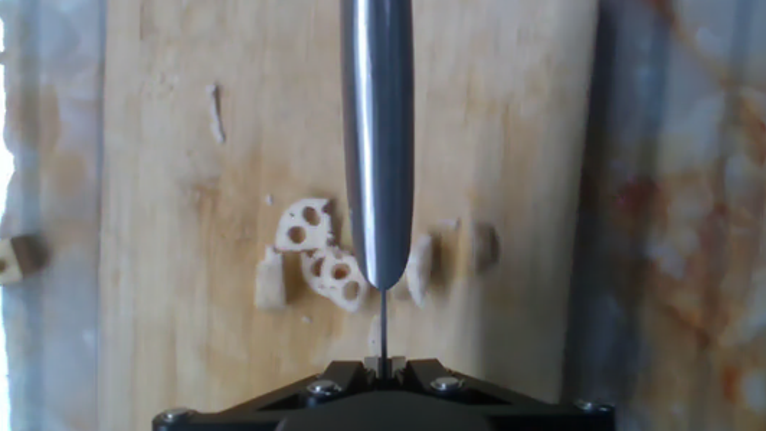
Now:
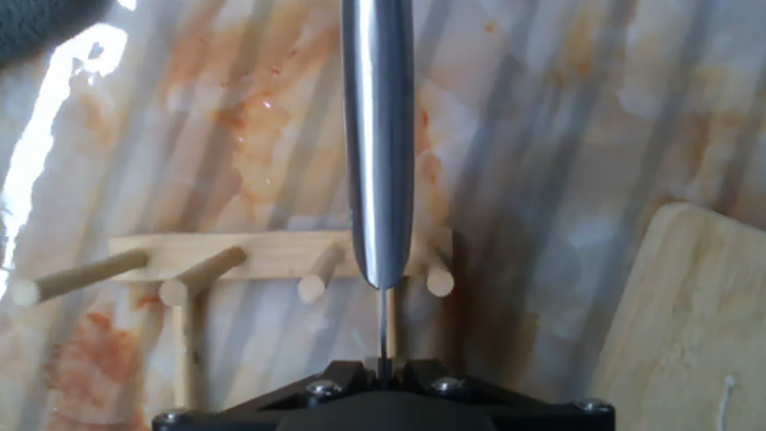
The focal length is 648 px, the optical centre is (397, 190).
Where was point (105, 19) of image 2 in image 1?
out of view
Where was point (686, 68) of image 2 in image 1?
out of view
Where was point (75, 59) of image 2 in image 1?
out of view
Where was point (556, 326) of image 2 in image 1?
[73, 91]
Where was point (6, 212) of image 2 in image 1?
out of view
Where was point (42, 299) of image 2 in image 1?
out of view
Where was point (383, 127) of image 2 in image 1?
moved
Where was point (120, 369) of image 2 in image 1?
out of view
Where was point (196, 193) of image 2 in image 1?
out of view
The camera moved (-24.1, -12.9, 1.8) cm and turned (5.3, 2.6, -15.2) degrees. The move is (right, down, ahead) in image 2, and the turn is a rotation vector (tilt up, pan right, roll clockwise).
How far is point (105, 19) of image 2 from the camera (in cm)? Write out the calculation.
In image 1: out of view, so can't triangulate
Depth by eye ≈ 30.5 cm
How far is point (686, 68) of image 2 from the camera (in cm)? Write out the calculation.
In image 1: out of view, so can't triangulate
Depth by eye ≈ 31.2 cm
